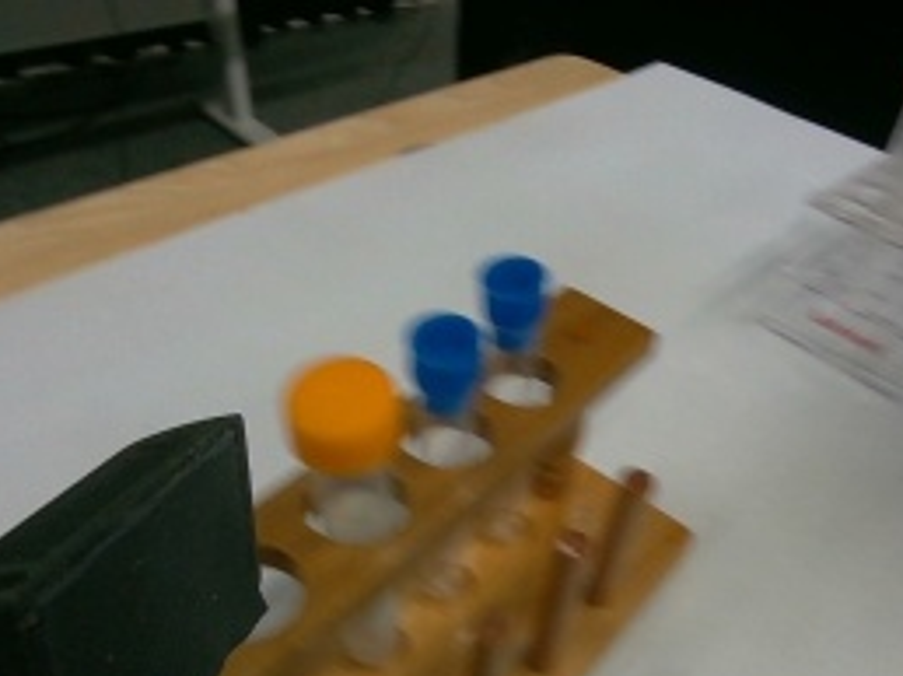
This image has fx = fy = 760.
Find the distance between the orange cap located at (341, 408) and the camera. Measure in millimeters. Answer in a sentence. From where the picture was taken, the orange cap located at (341, 408) is about 136 mm away.
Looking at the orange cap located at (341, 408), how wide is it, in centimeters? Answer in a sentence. The real width of the orange cap located at (341, 408) is roughly 2.1 cm.
